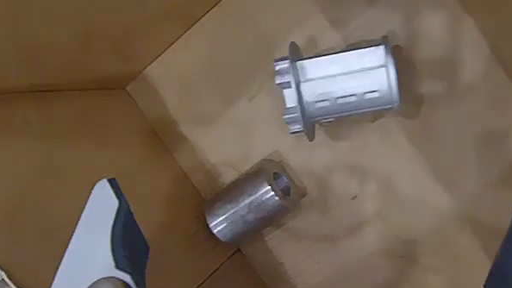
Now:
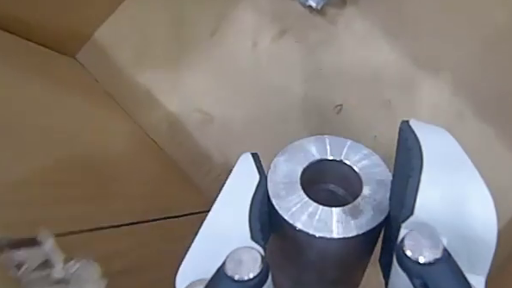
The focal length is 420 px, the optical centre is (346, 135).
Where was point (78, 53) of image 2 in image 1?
[127, 86]
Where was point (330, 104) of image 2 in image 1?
[347, 191]
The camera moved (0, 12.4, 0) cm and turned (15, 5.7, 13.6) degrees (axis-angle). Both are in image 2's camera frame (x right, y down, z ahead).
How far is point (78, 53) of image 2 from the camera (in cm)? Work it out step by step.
Match in image 1: (127, 86)
Lens distortion: too large to triangulate
Estimated depth ≈ 25.1 cm
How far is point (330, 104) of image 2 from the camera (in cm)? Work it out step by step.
Match in image 1: (347, 191)
Lens distortion: small
With the camera's turn undone = (347, 191) rotated by (-15, -5.7, -13.6) degrees = (332, 312)
Disparity in y = 312 - 104 = 208 px
Pixels from centre = 312 - 135 = 177 px
Depth = (focal length * move down - pixels from centre * move ahead) / disparity = (420 * 12.4 - 177 * 0) / 208 = (5208 - 0) / 208 = 5208 / 208 = 25.0 cm
